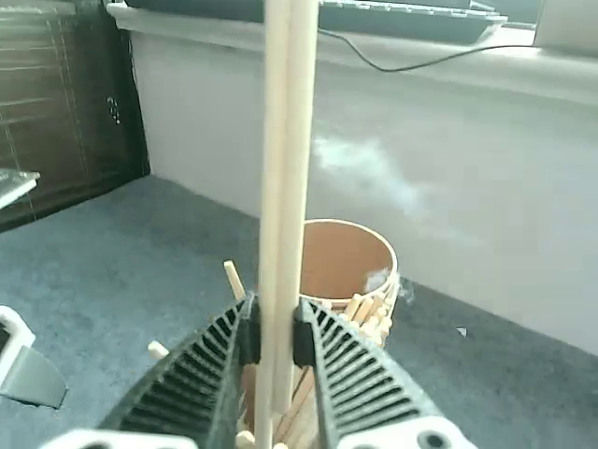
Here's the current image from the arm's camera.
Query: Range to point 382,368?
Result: 0.092 metres
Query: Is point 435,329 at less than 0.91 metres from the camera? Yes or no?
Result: Yes
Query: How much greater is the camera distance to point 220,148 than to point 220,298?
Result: 0.140 metres
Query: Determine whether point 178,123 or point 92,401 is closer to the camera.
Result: Point 92,401
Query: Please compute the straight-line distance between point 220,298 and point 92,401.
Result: 0.162 metres
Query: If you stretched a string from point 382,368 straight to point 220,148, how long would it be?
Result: 0.572 metres
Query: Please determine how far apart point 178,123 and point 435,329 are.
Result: 0.480 metres
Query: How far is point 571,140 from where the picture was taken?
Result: 0.352 metres
